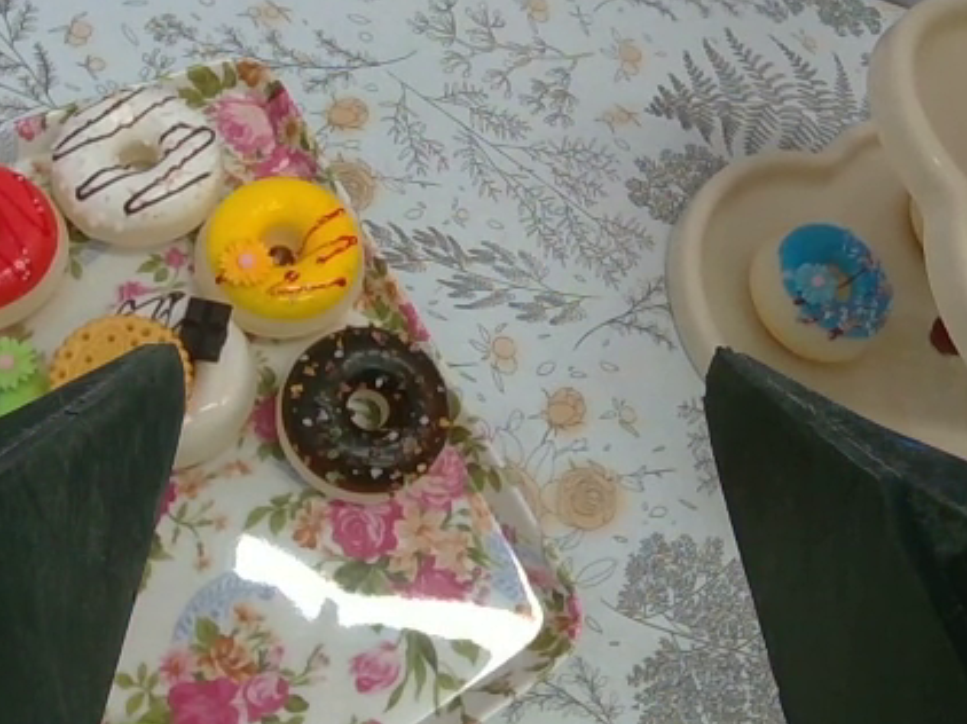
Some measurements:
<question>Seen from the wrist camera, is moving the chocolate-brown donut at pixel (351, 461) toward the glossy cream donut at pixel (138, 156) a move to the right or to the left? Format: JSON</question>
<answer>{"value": "left"}</answer>
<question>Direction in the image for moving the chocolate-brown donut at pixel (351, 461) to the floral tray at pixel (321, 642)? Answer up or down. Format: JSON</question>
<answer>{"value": "down"}</answer>
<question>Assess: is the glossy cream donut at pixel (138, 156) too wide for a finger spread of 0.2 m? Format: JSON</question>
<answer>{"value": false}</answer>
